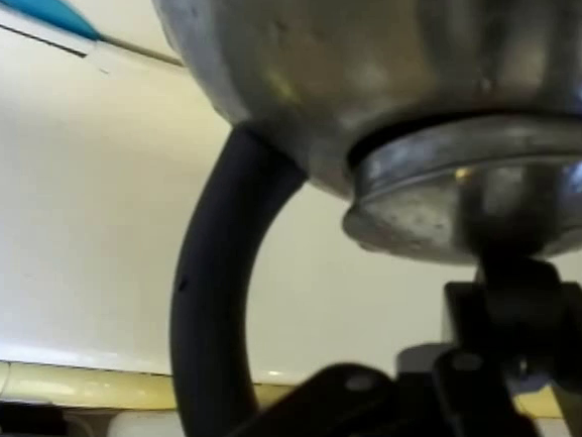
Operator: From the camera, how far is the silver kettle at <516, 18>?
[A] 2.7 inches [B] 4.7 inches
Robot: [B] 4.7 inches
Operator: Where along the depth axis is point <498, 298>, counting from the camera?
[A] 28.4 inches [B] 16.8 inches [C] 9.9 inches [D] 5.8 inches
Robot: [D] 5.8 inches
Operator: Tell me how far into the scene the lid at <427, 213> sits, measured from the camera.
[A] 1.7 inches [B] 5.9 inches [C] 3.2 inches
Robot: [B] 5.9 inches
